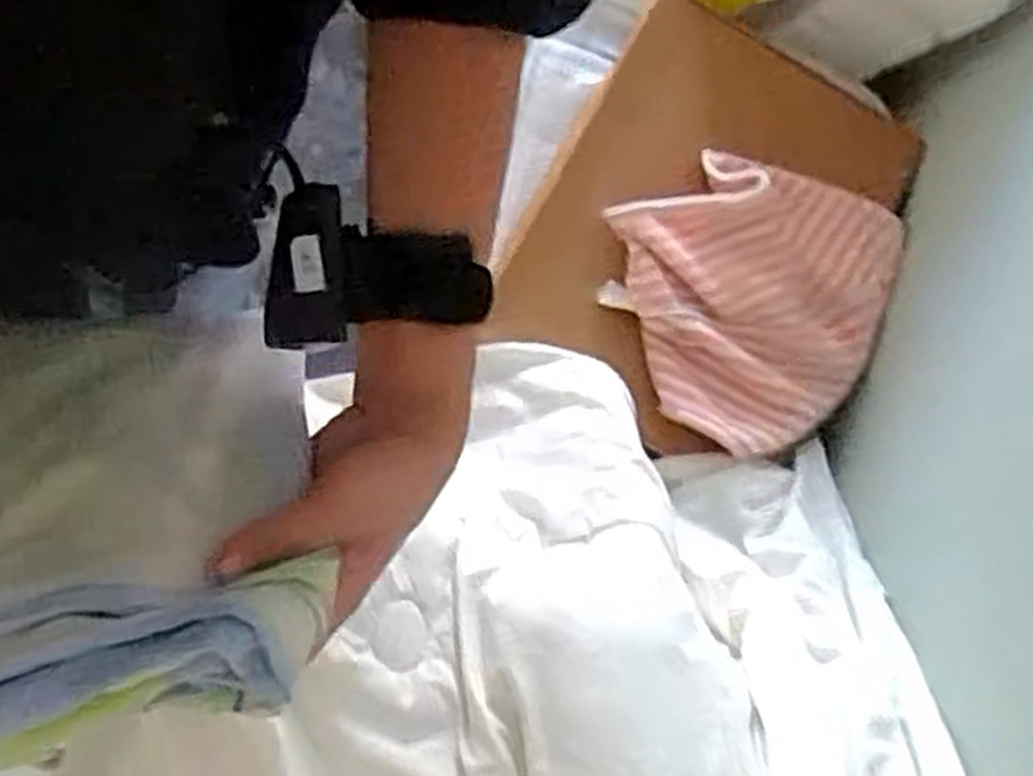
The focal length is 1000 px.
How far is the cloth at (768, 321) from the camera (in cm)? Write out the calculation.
Edges: (596, 296), (891, 296)
True size ~ 30.1 cm
Apparent size = 891 - 596 = 295 px
Depth = focal length * true size / apparent size = 1000 * 30.1 / 295 = 102.0 cm
